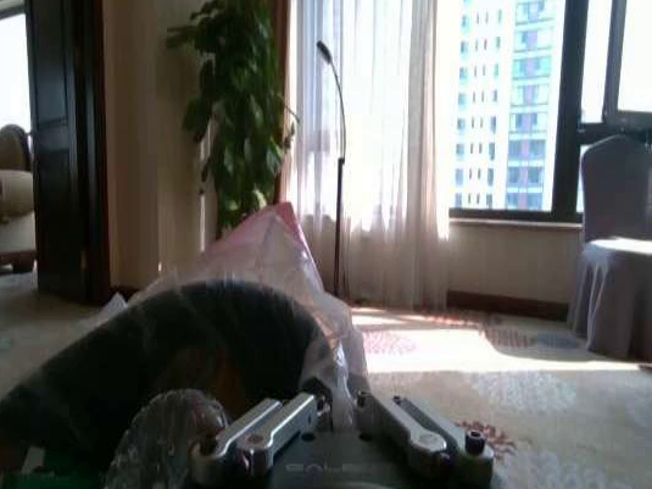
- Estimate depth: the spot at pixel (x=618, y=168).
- about 8.0 feet
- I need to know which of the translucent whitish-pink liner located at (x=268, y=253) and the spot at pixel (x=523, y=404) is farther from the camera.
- the spot at pixel (x=523, y=404)
